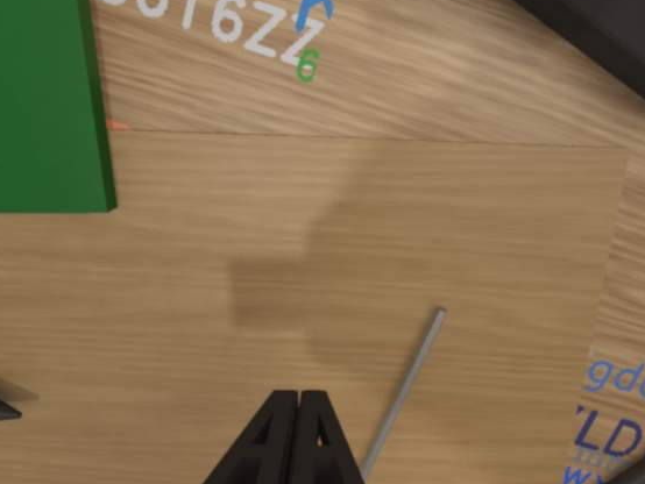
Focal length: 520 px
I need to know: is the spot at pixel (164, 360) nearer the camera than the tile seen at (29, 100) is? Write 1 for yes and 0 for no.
0
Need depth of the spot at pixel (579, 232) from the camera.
14.5 centimetres
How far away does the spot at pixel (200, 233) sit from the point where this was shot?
14.9 centimetres
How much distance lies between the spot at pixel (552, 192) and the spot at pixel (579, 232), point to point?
1.4 centimetres
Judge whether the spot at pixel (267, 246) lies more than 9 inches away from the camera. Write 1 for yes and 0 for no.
0
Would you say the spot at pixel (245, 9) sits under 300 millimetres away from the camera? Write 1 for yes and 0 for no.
1
